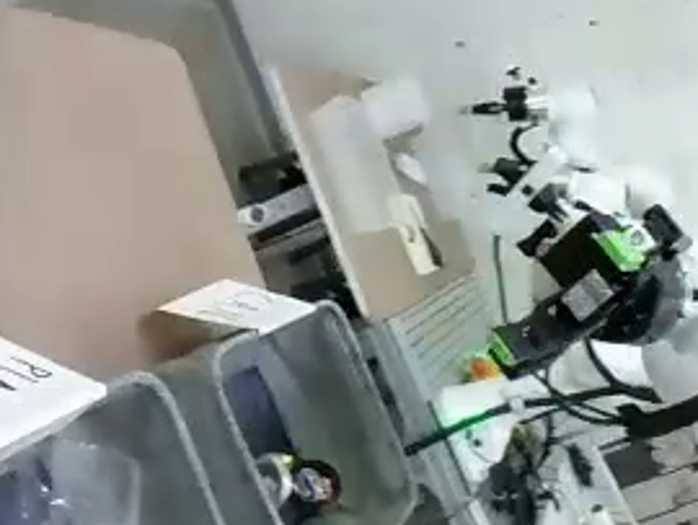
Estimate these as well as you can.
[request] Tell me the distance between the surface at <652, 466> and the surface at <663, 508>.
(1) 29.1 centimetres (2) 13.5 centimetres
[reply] (2) 13.5 centimetres
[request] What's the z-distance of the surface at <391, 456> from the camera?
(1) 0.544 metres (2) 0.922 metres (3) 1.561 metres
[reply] (2) 0.922 metres
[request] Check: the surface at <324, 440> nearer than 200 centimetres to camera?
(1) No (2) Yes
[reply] (2) Yes
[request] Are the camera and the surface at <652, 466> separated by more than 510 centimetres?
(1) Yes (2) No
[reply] (2) No
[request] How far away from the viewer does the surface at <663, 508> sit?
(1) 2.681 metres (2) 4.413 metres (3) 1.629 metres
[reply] (1) 2.681 metres
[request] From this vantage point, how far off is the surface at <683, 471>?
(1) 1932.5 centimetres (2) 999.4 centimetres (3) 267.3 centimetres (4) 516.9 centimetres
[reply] (3) 267.3 centimetres
